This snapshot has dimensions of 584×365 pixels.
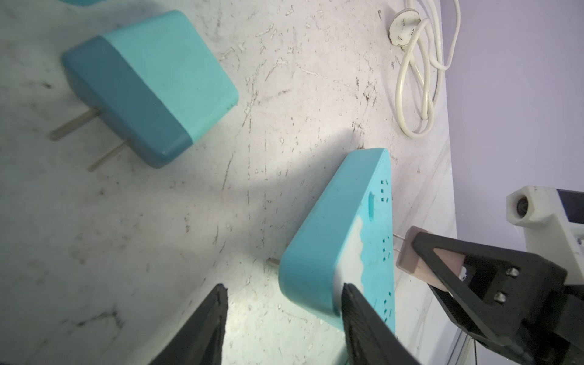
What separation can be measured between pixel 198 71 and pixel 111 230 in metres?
0.070

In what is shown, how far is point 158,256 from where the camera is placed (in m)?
0.094

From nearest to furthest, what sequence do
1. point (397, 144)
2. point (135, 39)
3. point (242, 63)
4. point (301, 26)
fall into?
point (135, 39) < point (242, 63) < point (301, 26) < point (397, 144)

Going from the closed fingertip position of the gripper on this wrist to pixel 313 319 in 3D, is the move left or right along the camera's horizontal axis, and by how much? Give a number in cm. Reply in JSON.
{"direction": "right", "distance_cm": 2.1}

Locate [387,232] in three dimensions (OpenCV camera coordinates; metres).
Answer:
(0.080, 0.039, 0.164)

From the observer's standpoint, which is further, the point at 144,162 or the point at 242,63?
the point at 242,63

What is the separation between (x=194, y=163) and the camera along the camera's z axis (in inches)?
4.15

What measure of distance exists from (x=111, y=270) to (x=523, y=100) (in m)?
0.636

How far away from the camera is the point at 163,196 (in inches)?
3.79

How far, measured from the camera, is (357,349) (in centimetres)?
8.0

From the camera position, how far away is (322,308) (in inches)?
3.75

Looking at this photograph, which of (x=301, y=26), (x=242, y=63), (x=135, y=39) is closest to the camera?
(x=135, y=39)

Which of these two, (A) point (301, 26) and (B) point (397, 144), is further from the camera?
(B) point (397, 144)

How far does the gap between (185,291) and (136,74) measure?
9.0 cm

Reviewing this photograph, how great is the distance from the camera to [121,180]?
0.284ft

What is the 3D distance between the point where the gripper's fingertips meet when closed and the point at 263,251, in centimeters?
3.9

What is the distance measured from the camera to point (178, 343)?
0.062m

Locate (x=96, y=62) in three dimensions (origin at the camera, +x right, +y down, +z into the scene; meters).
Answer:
(-0.058, -0.034, 0.063)

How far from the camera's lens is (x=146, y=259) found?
91 millimetres

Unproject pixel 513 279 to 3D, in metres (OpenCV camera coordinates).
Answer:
(0.166, 0.068, 0.150)

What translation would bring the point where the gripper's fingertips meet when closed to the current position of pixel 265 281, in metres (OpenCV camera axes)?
(-0.013, 0.009, 0.035)

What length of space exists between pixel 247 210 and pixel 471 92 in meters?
0.560

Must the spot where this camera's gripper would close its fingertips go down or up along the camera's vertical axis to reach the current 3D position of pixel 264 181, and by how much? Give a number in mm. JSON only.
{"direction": "up", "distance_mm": 50}

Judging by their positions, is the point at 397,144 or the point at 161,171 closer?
the point at 161,171

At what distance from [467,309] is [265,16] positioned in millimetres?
245

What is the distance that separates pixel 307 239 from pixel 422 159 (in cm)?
29.1

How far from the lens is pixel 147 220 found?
92 millimetres
